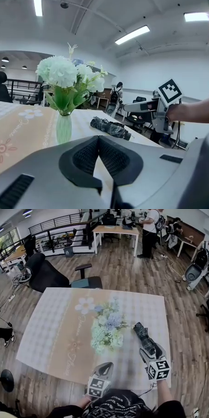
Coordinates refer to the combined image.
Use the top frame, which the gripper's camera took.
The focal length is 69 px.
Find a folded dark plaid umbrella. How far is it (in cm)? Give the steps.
Pixel: (109, 127)
Endpoints: (91, 120), (131, 134)
Size in pixels = √((131 - 91)² + (134 - 120)²) = 42 px
Actual size ≈ 25.1 cm
Depth = focal length · actual size / size in pixels = 69 · 25.1 / 42 = 41.2 cm
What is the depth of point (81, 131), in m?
0.358
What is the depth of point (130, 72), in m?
3.252
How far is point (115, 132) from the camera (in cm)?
35.2
